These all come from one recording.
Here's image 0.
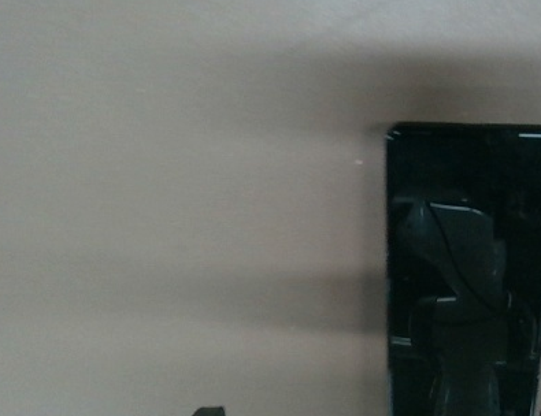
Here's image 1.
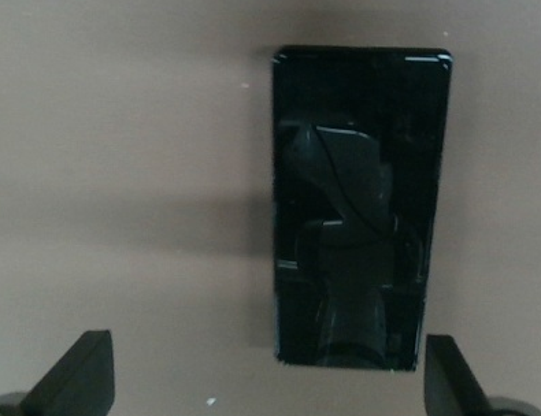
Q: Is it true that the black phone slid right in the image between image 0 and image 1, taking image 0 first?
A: No
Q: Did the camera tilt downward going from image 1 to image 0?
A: No
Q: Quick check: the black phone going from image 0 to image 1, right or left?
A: Left
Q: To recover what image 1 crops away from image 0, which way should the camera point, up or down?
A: Up
